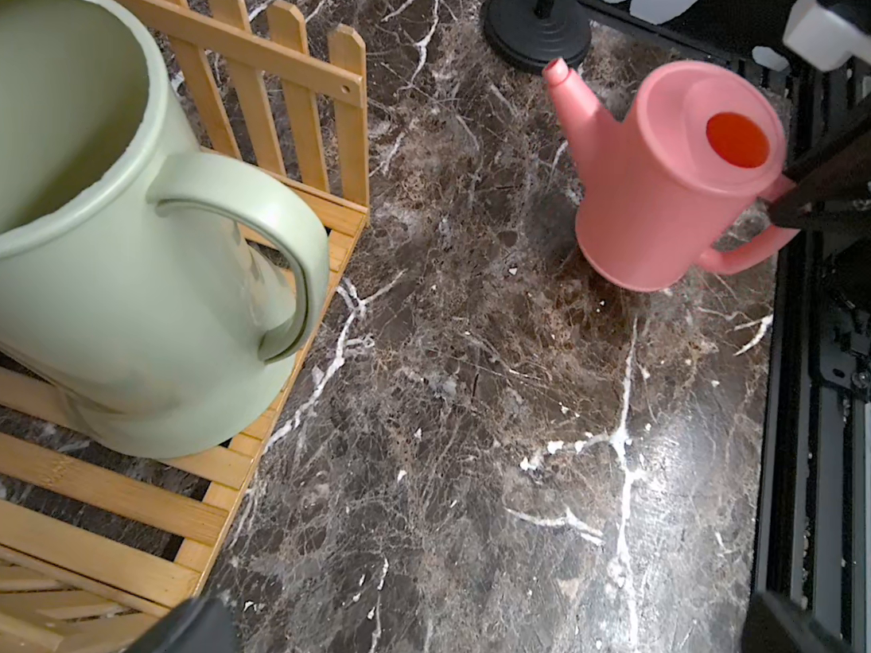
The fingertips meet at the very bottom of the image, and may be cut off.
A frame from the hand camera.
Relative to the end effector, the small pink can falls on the right.
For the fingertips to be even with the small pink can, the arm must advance 9.3 inches.
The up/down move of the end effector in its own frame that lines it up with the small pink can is 0.7 inches up.
